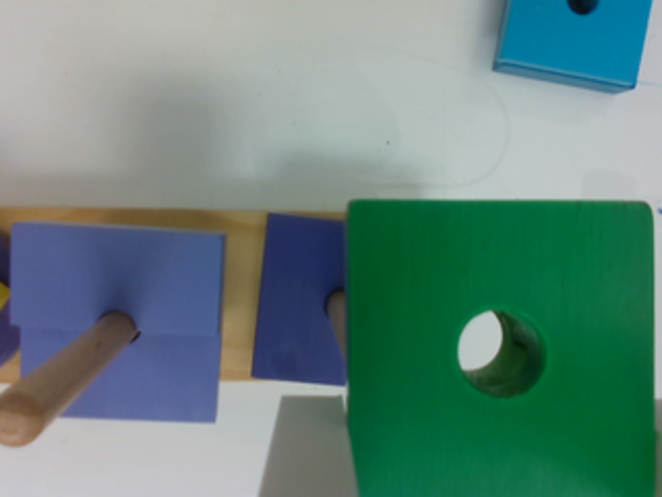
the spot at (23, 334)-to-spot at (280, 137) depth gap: 3.2 inches
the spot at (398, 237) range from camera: 4.1 inches
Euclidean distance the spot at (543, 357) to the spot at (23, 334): 8.1 inches
